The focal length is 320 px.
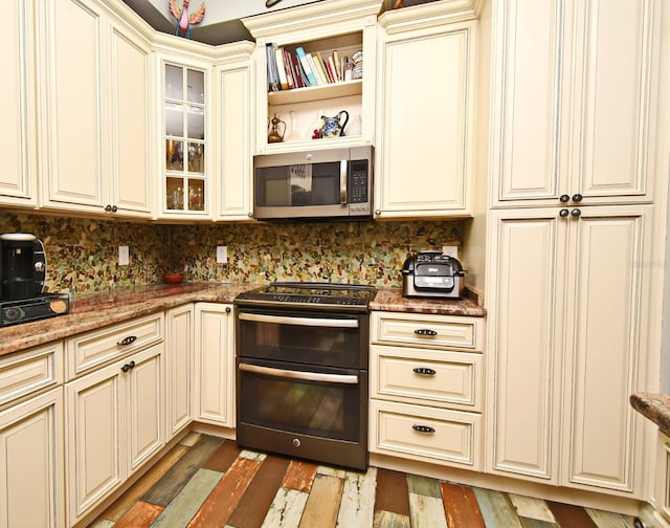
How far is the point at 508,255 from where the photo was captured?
1451 millimetres

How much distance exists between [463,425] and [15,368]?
180 cm

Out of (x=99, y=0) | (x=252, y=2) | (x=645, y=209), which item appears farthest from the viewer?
(x=252, y=2)

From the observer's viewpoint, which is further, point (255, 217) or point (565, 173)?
point (255, 217)

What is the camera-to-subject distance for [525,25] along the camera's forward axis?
4.54ft

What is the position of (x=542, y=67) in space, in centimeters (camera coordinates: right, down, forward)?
(90, -85, 138)

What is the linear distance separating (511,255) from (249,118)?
172 centimetres

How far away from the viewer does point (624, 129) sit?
1306 mm

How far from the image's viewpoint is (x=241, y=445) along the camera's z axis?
1.85 metres

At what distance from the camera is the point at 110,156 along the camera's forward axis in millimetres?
1681

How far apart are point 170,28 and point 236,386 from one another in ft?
7.83

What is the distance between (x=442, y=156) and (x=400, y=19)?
2.59 ft

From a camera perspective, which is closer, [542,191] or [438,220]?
[542,191]

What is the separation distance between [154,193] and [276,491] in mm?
1802

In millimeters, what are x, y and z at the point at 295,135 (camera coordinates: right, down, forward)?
(-275, -898, 2225)

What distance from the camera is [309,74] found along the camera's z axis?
6.54 ft

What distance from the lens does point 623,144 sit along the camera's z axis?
1.31 meters

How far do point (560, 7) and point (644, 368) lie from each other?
5.09ft

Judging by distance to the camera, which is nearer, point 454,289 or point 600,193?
point 600,193

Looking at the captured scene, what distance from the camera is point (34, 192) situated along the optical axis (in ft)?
4.43

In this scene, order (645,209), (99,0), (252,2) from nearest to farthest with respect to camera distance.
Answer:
(645,209) → (99,0) → (252,2)

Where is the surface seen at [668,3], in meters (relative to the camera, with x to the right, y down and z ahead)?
(1.30, -1.02, 1.24)

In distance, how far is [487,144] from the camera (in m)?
1.50
